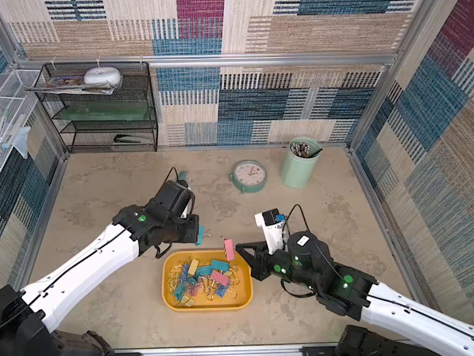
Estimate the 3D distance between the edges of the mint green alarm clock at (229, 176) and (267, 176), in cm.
13.6
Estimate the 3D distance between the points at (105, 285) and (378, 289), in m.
0.70
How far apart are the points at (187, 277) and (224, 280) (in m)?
0.10
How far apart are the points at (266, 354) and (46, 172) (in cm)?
95.5
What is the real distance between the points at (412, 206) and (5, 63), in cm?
132.1
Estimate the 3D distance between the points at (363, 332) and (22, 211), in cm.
101.4
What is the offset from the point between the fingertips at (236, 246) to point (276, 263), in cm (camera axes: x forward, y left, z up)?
-10.0, -7.1, -1.3
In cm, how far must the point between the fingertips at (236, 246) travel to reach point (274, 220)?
13.8
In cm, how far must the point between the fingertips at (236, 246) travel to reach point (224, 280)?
17.4
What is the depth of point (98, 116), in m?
0.96
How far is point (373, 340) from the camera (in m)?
0.64
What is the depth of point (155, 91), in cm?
106.7
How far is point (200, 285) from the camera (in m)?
0.87
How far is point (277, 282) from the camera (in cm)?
88.8
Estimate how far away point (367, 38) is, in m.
0.93
